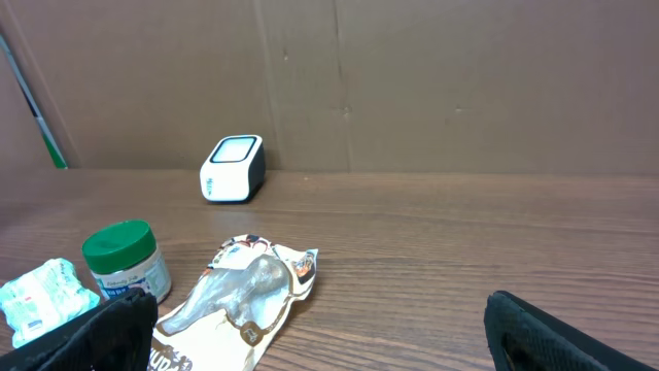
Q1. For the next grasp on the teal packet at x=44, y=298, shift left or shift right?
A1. From what I can see, left.

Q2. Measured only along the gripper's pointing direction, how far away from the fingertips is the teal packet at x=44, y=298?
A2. The teal packet at x=44, y=298: 8.4 inches.

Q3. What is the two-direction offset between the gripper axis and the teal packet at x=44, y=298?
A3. Shift 12.7 inches left and 8.0 inches down.

